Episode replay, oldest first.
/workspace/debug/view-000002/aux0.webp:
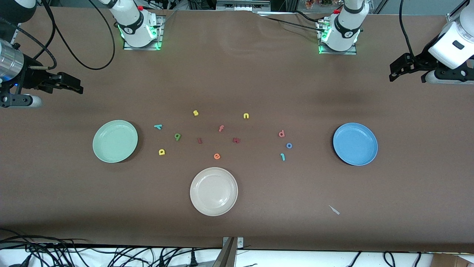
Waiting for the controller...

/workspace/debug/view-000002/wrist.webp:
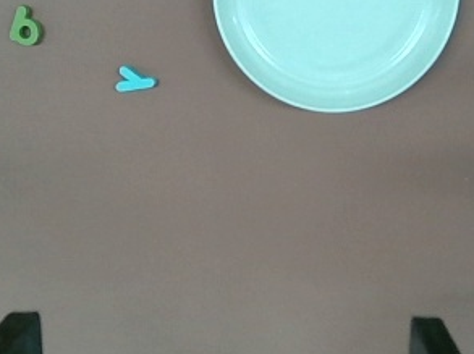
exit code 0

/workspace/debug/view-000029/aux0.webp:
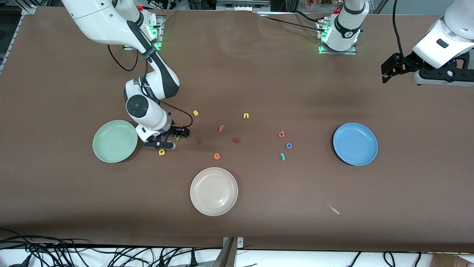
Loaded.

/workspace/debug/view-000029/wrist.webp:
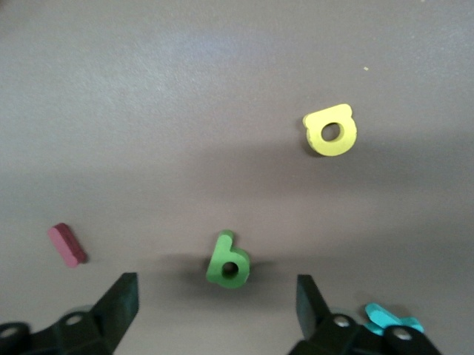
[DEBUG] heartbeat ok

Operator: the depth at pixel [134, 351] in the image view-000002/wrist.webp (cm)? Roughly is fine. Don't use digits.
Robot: sixty-eight centimetres
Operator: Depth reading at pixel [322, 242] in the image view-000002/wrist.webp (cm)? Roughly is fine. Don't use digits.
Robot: sixty-one centimetres
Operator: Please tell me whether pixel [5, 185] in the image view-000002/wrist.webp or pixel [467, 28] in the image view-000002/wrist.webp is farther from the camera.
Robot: pixel [5, 185] in the image view-000002/wrist.webp
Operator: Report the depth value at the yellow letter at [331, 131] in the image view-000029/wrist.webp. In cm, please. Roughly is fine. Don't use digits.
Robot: sixteen centimetres
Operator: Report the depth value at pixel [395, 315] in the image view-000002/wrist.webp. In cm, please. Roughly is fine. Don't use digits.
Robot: sixty-three centimetres
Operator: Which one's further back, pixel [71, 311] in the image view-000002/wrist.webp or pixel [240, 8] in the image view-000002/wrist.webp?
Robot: pixel [71, 311] in the image view-000002/wrist.webp
